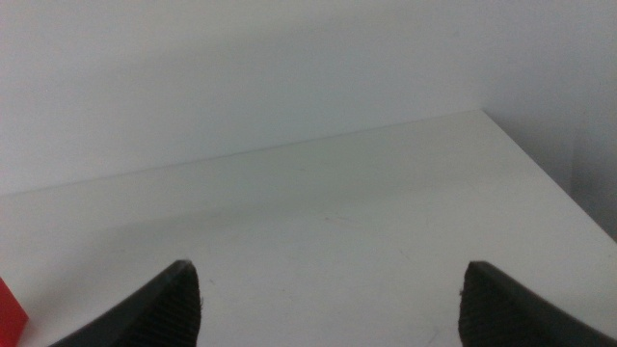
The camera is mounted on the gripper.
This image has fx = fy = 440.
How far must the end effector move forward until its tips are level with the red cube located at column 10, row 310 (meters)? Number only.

0.218

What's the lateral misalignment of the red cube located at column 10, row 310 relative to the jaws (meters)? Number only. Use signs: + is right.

-0.272

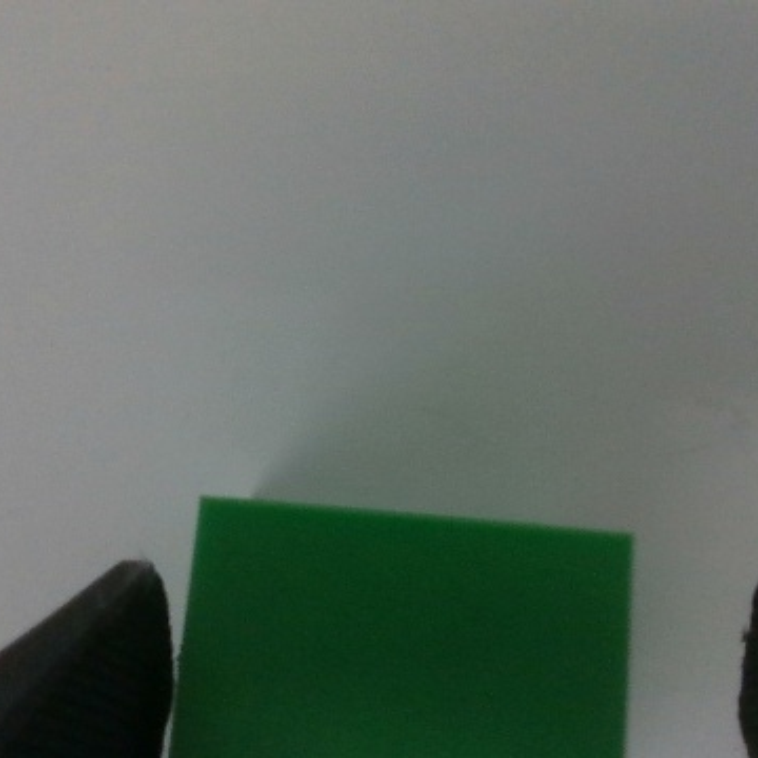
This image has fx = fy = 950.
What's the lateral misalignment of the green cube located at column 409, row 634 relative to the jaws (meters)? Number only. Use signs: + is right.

-0.006

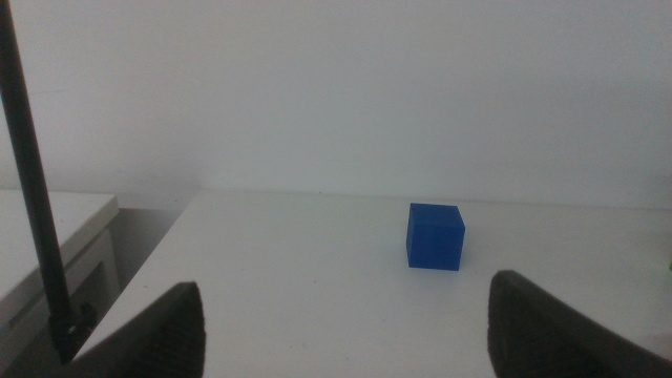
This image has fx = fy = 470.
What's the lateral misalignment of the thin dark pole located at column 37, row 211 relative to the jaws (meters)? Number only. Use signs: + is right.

-0.277

